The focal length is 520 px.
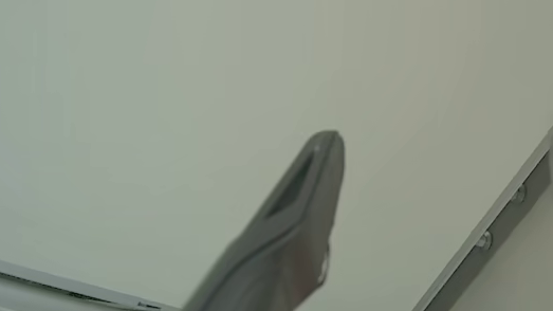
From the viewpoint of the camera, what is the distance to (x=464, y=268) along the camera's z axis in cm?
94.1

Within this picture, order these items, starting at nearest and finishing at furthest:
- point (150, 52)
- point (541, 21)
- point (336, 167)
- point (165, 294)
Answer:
point (336, 167) < point (541, 21) < point (150, 52) < point (165, 294)

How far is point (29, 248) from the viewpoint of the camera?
88.8 centimetres

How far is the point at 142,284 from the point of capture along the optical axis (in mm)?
917

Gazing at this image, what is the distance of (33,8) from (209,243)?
1.308ft

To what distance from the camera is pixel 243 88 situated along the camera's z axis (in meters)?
0.712

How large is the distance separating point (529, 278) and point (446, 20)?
424mm

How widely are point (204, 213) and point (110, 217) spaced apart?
0.427ft

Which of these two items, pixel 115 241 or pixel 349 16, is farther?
pixel 115 241

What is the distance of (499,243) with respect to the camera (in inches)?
33.69

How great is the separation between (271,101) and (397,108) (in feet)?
0.557

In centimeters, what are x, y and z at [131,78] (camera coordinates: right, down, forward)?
(-17.6, -9.8, 71.9)

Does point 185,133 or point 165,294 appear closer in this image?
point 185,133

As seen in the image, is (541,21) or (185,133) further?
(185,133)

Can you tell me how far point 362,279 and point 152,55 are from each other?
1.581ft

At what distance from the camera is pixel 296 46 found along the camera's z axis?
672 mm

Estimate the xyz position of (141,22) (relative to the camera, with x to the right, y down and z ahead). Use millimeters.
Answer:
(-158, -160, 676)

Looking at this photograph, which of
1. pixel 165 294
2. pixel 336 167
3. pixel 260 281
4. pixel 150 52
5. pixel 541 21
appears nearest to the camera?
pixel 260 281

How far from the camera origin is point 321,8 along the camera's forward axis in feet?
2.101

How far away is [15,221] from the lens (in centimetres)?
86.1

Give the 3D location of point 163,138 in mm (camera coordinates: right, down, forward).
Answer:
(-145, -25, 765)

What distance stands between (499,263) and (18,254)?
0.740 meters

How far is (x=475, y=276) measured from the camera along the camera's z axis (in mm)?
897
